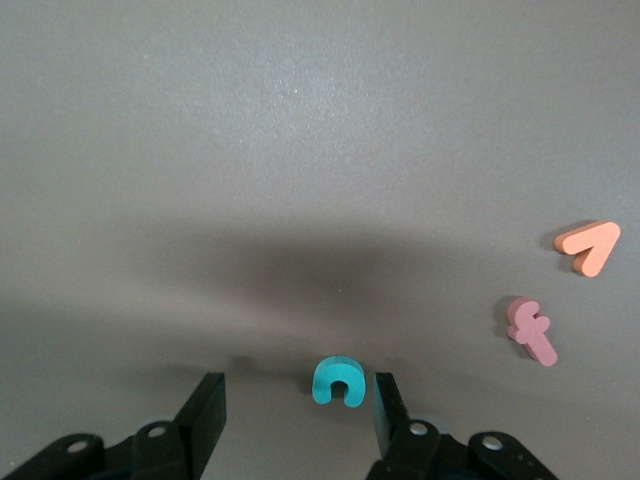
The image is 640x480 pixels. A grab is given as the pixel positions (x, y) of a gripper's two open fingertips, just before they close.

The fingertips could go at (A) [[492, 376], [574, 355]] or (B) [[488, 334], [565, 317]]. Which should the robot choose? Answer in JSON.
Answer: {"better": "B", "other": "slips"}

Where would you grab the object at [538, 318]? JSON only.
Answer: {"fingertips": [[463, 331], [593, 320]]}

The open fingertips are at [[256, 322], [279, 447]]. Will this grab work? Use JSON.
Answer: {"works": false, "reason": "misses"}

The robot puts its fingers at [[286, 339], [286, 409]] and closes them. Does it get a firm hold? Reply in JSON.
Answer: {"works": false, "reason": "misses"}

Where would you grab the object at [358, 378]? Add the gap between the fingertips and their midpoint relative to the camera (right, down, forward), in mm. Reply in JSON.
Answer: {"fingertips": [[290, 375], [385, 379]], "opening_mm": 45, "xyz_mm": [7, 62, 180]}

